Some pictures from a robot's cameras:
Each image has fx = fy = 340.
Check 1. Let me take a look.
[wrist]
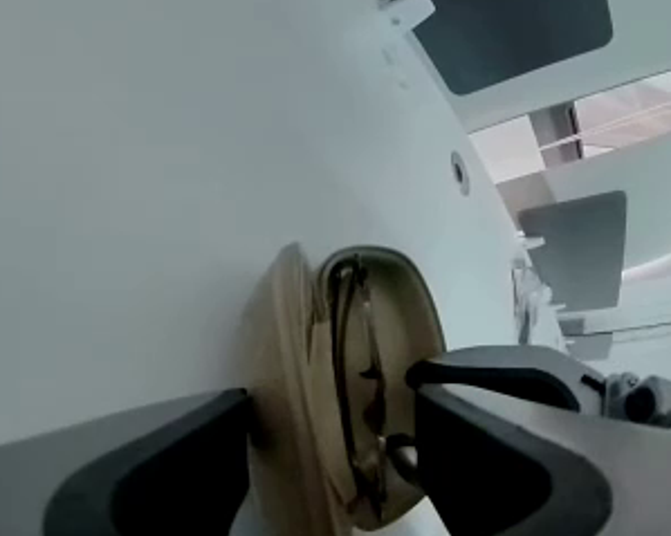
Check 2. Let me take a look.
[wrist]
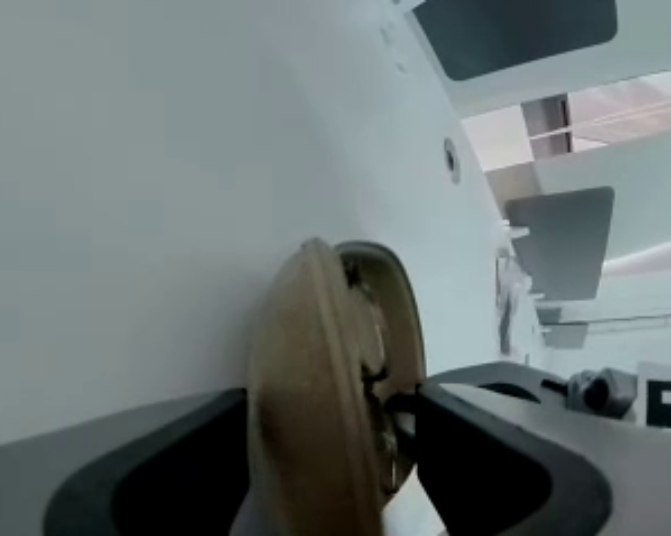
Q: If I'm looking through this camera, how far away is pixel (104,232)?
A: 0.084 m
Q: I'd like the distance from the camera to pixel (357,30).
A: 0.225 m
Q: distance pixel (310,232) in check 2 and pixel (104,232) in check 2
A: 0.092 m
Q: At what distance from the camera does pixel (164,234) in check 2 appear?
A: 0.100 m
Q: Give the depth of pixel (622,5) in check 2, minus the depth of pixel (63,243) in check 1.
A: 0.262 m
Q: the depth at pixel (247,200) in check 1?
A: 0.186 m
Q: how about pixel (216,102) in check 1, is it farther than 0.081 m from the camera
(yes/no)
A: yes
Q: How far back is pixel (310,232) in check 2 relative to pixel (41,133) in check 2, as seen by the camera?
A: 0.089 m
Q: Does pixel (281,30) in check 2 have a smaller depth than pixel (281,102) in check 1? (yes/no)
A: yes
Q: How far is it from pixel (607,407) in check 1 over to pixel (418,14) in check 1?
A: 0.425 m
